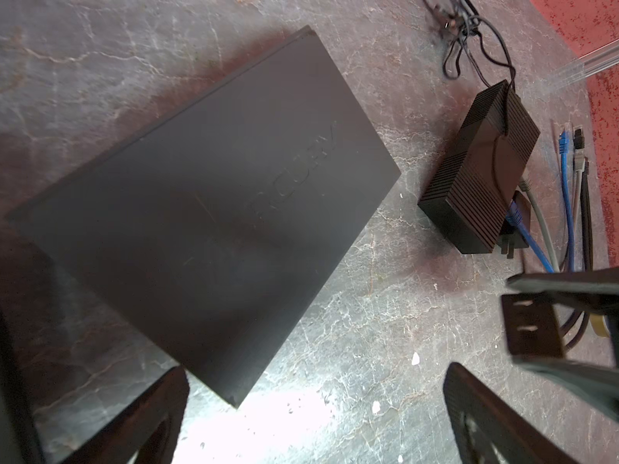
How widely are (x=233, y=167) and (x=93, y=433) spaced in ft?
0.379

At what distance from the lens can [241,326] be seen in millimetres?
115

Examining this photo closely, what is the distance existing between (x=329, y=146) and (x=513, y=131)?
0.741 ft

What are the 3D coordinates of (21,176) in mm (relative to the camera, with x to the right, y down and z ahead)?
(-111, -20, 104)

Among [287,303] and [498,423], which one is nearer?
[498,423]

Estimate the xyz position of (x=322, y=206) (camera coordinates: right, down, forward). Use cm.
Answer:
(0.7, -1.3, 14.3)

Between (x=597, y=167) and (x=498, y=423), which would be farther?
(x=597, y=167)

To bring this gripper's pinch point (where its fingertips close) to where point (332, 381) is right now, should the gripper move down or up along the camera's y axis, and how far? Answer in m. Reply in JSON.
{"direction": "down", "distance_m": 0.037}

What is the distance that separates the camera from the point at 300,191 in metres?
0.136

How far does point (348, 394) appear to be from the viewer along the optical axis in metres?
0.169

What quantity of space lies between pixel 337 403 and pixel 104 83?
20.2 centimetres

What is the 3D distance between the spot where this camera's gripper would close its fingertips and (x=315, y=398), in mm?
76

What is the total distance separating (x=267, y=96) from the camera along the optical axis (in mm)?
131

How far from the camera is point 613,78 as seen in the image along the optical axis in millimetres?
558

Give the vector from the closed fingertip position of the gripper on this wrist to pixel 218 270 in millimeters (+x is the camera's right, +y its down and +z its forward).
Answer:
(-40, -35, 18)

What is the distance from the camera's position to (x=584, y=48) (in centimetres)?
55.6

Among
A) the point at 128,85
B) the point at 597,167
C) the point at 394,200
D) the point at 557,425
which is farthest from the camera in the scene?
the point at 597,167

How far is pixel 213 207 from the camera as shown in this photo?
0.372 feet

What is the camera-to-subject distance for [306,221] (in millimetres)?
137

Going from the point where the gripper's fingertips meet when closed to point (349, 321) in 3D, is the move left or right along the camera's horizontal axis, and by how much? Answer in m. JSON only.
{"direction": "right", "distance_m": 0.026}

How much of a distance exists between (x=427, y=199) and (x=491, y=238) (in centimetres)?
6.5

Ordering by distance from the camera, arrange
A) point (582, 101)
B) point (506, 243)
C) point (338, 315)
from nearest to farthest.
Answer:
point (338, 315)
point (506, 243)
point (582, 101)

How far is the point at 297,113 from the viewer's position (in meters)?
0.140

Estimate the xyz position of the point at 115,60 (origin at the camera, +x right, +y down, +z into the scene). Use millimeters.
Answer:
(-90, -74, 123)

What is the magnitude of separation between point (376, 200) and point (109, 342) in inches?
5.90

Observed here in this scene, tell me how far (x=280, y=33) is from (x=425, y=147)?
0.150 meters

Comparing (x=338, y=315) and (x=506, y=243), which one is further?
(x=506, y=243)
